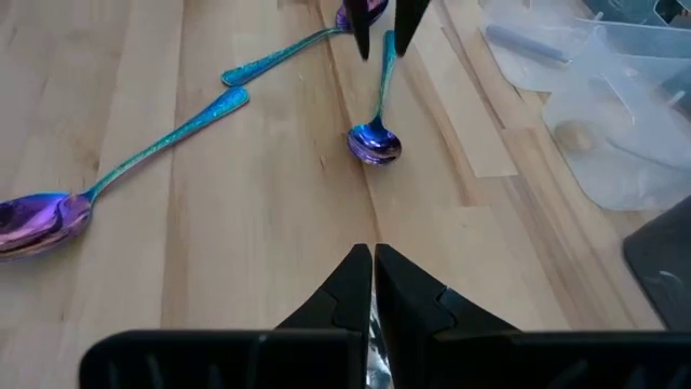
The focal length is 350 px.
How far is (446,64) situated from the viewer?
0.360m

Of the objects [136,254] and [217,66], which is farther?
[217,66]

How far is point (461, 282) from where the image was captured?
0.234 meters

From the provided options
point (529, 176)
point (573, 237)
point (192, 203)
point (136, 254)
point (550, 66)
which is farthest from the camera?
point (550, 66)

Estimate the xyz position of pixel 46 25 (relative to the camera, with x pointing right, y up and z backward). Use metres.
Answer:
(-0.251, 0.145, -0.295)

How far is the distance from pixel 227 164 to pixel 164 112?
6.9 centimetres

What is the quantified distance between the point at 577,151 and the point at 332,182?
231 millimetres

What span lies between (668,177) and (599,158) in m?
0.073

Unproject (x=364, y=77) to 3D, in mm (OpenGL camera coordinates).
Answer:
(20, 111, -328)

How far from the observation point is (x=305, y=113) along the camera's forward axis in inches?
11.44

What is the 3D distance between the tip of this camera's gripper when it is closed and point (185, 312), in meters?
0.139

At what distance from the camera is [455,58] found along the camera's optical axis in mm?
367

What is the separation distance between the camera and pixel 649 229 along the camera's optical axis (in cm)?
25.4

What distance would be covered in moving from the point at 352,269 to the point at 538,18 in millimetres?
497

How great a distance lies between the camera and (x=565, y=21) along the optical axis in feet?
1.478

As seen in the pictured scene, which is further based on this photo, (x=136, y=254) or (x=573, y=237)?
(x=573, y=237)

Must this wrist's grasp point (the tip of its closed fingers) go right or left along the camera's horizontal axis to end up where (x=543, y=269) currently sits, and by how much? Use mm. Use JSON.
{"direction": "right", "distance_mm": 133}

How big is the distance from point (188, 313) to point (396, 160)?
7.14 inches

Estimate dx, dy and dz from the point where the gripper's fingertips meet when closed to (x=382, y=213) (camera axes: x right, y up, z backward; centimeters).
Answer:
(1.8, 0.6, -14.3)

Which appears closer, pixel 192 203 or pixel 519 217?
pixel 192 203

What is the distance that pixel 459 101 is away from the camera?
0.333 meters

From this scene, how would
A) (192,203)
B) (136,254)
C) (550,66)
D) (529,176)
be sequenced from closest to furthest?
(136,254), (192,203), (529,176), (550,66)

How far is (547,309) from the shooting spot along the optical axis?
234 millimetres

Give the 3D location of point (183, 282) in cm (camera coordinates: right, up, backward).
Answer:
(-9.3, -5.0, -20.4)

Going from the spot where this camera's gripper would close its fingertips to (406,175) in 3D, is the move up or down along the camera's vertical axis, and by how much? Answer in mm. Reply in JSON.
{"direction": "up", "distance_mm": 35}

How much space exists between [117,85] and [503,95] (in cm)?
34.7

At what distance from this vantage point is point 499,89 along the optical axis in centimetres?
35.3
